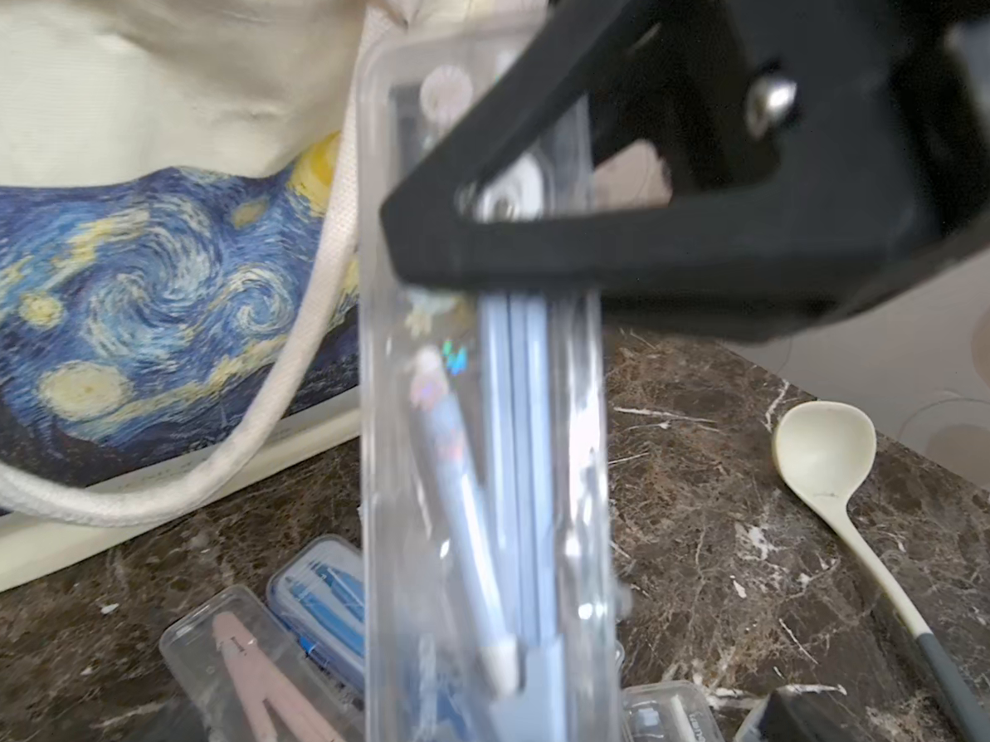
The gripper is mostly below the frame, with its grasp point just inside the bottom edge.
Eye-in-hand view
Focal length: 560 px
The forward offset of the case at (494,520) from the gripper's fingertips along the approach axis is 1.7 cm.
